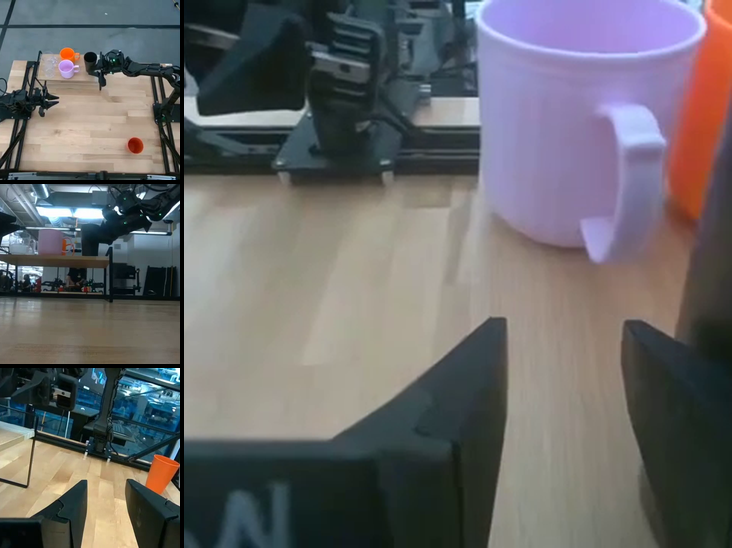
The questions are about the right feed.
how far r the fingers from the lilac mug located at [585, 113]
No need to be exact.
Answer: The fingertips are 4 in from the lilac mug located at [585, 113].
